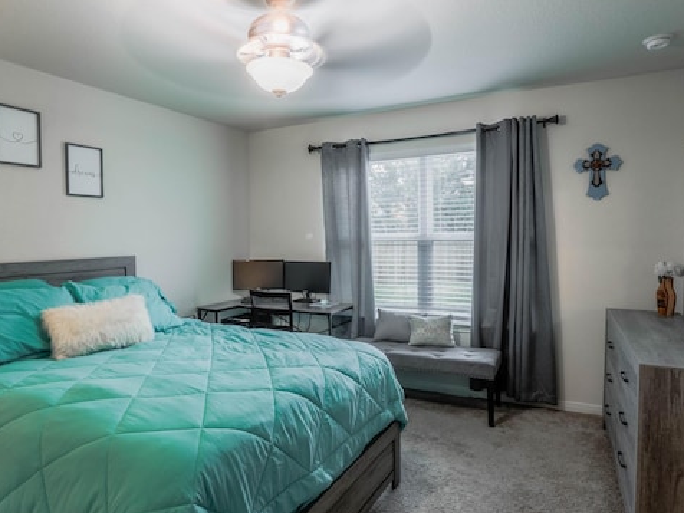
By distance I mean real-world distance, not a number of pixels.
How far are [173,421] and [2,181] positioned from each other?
231 centimetres

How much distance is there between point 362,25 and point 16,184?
2423 millimetres

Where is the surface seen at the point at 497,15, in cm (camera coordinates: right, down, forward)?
(81, -125, 229)

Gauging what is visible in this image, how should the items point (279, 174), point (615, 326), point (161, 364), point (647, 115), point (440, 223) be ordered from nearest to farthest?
1. point (161, 364)
2. point (615, 326)
3. point (647, 115)
4. point (440, 223)
5. point (279, 174)

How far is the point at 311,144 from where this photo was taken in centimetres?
448

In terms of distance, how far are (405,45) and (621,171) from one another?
6.31 feet

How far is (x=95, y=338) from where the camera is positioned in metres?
2.38

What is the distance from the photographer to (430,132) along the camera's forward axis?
3.93 metres

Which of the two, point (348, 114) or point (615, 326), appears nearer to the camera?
point (615, 326)

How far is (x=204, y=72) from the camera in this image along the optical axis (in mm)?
3009

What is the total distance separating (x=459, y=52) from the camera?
2.77 m

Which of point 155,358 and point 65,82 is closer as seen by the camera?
point 155,358

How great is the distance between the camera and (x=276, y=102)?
3.76 meters

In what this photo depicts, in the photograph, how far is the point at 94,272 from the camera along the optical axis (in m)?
3.27

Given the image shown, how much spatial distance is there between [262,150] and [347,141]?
107 centimetres

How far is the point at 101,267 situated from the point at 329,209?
2.04 m

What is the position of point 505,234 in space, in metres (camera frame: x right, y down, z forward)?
(1.29, -0.17, 3.54)

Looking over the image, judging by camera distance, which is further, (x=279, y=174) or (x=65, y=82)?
(x=279, y=174)

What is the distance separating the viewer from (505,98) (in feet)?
11.8

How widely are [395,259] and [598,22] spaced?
239 centimetres

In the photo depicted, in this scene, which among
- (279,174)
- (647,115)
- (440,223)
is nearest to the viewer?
(647,115)

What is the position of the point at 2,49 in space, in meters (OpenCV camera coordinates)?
(-2.03, -1.24, 2.60)

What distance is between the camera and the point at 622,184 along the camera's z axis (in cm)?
331
